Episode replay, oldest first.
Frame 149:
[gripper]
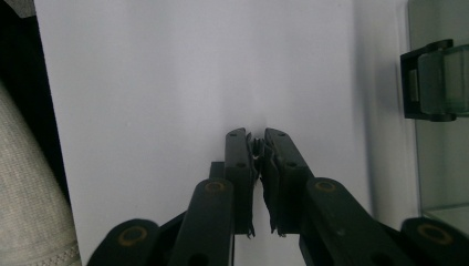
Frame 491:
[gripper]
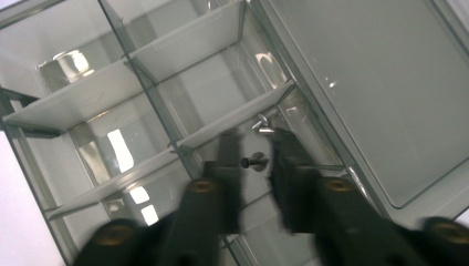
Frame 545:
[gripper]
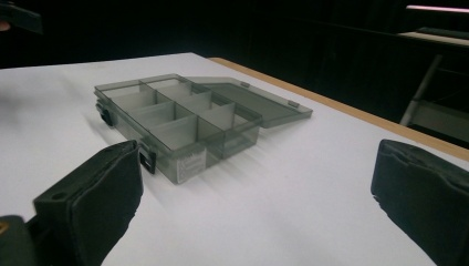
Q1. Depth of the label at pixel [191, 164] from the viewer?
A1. 9.3 inches

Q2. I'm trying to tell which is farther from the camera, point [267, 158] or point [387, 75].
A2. Point [387, 75]

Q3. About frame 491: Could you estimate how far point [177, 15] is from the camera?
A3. 6.3 inches

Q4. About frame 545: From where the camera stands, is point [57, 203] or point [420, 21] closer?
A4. Point [57, 203]

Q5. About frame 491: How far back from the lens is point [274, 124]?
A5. 6.0 inches

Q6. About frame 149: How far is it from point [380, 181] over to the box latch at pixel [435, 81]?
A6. 2.0 inches

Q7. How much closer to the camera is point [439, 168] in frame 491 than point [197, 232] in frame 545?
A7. 2.0 inches

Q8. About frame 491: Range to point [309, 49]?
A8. 5.8 inches

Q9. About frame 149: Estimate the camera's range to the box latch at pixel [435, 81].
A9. 3.2 inches

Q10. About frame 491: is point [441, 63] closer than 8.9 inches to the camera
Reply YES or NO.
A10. YES

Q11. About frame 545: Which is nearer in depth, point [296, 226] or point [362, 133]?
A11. Point [296, 226]

